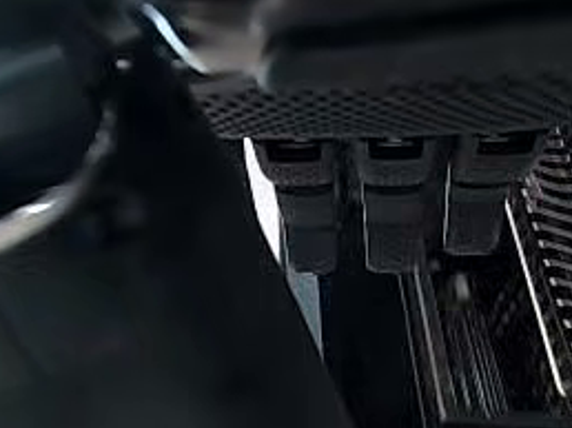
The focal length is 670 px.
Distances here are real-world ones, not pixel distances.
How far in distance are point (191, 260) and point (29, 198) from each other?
14mm

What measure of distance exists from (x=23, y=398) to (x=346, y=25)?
0.038 metres

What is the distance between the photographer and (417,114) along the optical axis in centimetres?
8.5

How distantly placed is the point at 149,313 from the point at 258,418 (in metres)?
0.014

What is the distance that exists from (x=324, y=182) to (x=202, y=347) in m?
0.096

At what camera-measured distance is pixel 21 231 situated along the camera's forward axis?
0.157 ft

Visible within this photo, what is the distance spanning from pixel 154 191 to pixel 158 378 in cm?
1.4

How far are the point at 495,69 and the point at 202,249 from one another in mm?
30

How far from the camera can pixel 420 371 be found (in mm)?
458

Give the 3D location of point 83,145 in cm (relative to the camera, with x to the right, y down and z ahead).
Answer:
(-1.6, -0.5, 5.5)

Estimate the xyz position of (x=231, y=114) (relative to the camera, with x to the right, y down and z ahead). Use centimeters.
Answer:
(-0.7, -1.2, 8.6)

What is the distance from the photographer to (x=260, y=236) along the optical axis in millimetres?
63

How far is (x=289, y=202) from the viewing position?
0.507 feet

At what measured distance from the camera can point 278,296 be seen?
0.205ft

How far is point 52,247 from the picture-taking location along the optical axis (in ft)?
0.158

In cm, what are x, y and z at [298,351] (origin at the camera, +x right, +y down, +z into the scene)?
(0.1, 1.3, 6.3)

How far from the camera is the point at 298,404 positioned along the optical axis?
0.201 ft

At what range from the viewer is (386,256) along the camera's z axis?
17.9 centimetres
